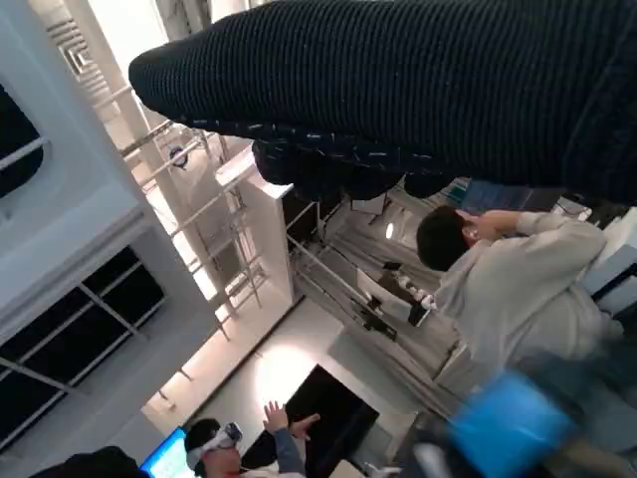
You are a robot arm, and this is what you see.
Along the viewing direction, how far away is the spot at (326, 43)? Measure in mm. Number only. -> 68
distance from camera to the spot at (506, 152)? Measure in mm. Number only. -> 62
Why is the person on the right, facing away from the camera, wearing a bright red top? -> Their top isn't red; it's a pale, off-white colour.
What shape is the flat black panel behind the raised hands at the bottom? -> The black panel is rectangular.
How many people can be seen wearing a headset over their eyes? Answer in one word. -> One
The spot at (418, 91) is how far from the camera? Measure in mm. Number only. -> 64
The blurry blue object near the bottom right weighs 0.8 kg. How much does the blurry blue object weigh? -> The blurry blue object weighs 0.8 kg.
